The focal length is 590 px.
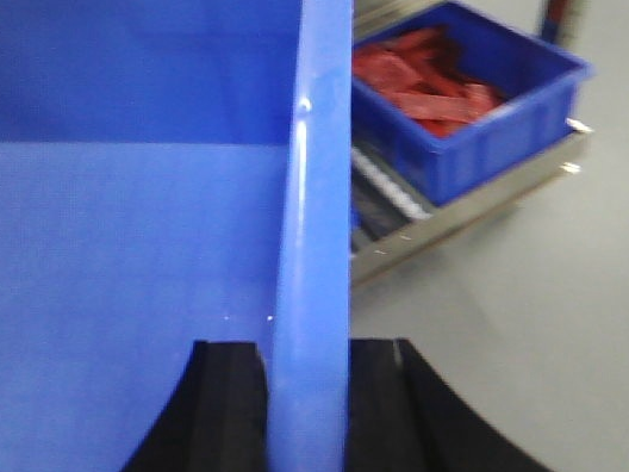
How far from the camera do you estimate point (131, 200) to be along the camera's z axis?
33.3cm

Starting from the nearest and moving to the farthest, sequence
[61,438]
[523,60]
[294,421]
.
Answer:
1. [294,421]
2. [61,438]
3. [523,60]

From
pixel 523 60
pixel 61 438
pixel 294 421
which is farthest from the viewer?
pixel 523 60

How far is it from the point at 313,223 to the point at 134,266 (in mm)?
220

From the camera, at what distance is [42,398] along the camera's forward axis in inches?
11.07

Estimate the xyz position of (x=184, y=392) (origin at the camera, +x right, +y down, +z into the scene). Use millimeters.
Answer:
(-22, 26, 99)

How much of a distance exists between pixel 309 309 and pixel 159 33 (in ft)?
0.75

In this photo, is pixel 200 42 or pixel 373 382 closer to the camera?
pixel 373 382

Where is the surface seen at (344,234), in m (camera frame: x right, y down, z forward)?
(0.006, 0.000, 0.112)

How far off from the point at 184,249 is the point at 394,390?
0.23m

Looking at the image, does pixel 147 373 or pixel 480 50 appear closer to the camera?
pixel 147 373

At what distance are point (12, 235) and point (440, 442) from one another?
30.4 cm

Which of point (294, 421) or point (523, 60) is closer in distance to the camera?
point (294, 421)

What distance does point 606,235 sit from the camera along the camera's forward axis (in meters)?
1.20

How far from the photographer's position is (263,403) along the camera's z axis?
0.10 metres

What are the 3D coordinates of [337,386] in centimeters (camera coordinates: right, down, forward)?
(0.4, 2.7, 10.4)

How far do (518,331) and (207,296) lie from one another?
0.90 m

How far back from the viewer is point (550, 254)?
1216mm

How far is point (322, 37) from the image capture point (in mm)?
150

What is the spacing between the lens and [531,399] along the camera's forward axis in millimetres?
1051

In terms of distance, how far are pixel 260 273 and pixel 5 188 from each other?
0.530 ft

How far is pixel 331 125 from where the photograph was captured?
12.7cm

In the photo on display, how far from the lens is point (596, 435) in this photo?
3.456 feet
